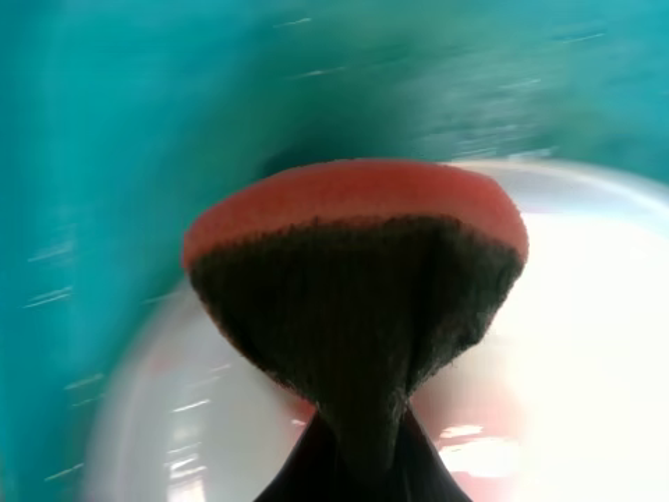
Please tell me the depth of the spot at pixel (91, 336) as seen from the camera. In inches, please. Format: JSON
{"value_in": 5}
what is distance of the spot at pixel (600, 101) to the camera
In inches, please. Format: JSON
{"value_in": 4}
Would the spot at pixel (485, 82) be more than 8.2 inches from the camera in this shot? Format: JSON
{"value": false}
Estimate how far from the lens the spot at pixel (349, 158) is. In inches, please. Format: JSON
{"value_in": 5}
